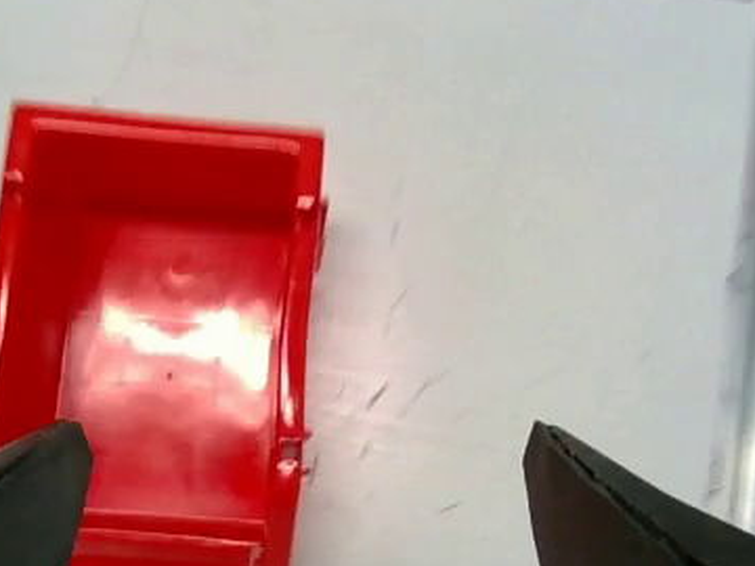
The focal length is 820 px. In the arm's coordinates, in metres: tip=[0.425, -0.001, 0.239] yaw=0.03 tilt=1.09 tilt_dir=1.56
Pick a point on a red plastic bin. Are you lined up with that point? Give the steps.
Red plastic bin: at (156, 260)
Spot straight below the gripper: (287, 482)
Error right in the picture: about -0.064 m
Error up in the picture: about 0.106 m
Picture right, in the arm's axes = (cos(yaw), sin(yaw)) = (cos(0.03), sin(0.03)) = (1.000, 0.030)
Picture up, in the arm's axes = (-sin(yaw), cos(yaw)) = (-0.030, 1.000)
Move = error right * picture right + error up * picture up = -0.064 * (1.000, 0.030) + 0.106 * (-0.030, 1.000) = (-0.067, 0.104) m
Goal = tip + move = (0.425, -0.001) + (-0.067, 0.104) = (0.358, 0.103) m
Distance to move = sqrt((-0.067)^2 + 0.104^2) = 0.124 m
Lined up (within 0.02 m)? 0.124 >= 0.02, so no
